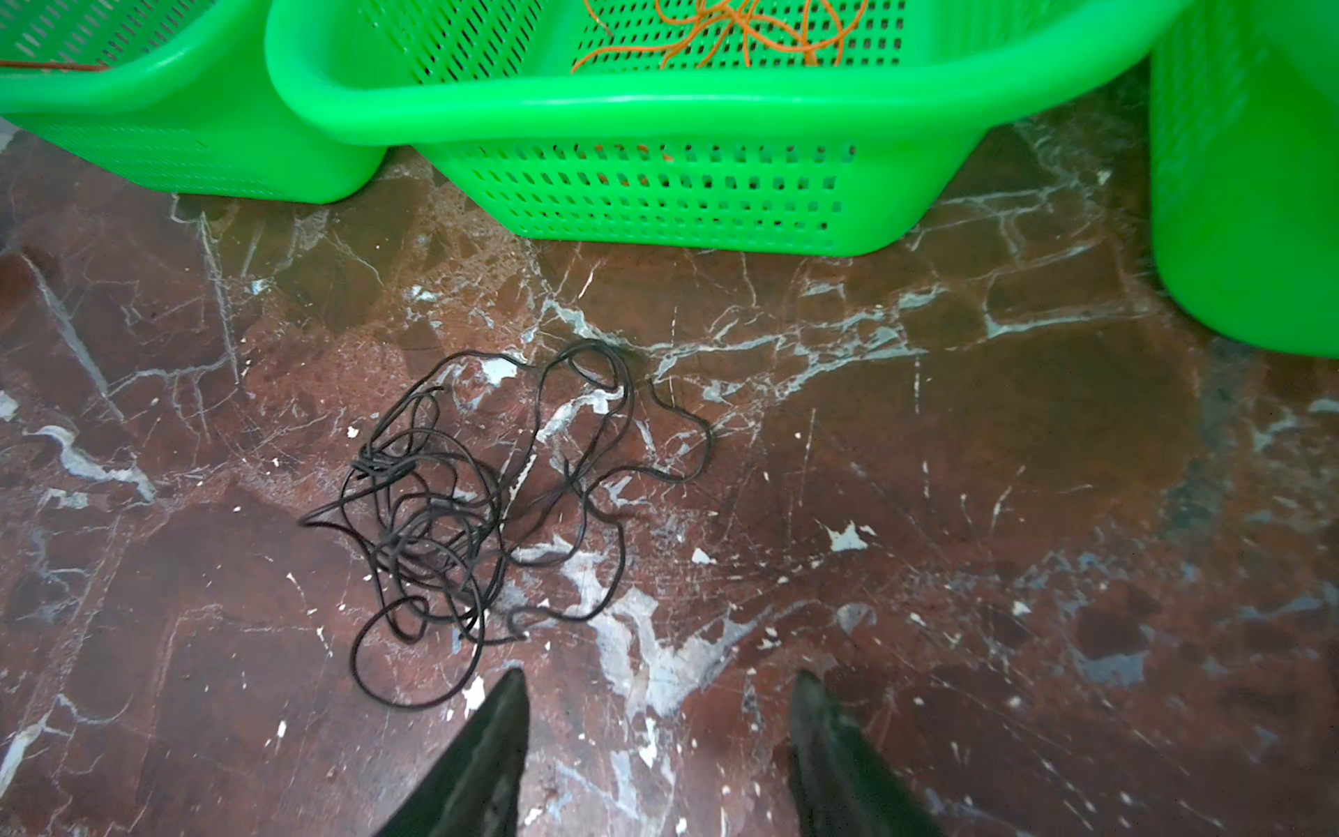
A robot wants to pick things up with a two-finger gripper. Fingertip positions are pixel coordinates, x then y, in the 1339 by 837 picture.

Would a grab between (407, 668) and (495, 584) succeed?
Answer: No

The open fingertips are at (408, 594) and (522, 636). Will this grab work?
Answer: Yes

